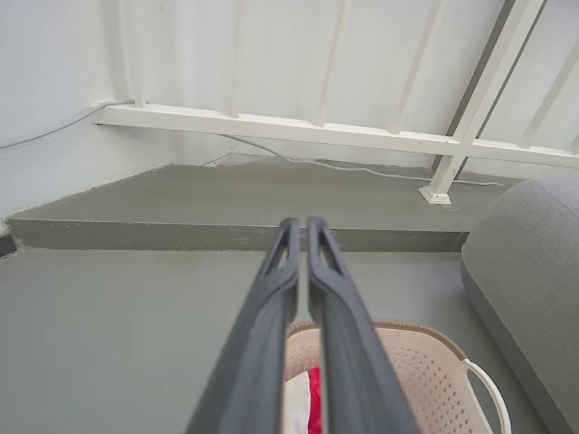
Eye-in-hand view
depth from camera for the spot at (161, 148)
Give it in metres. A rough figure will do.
0.81 metres
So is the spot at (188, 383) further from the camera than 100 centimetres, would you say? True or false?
false
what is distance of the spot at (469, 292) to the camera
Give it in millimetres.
669 millimetres
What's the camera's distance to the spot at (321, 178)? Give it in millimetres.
922 millimetres
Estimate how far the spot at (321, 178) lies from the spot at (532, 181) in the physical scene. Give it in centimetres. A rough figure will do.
50 centimetres
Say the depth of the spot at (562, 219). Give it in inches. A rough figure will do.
19 inches
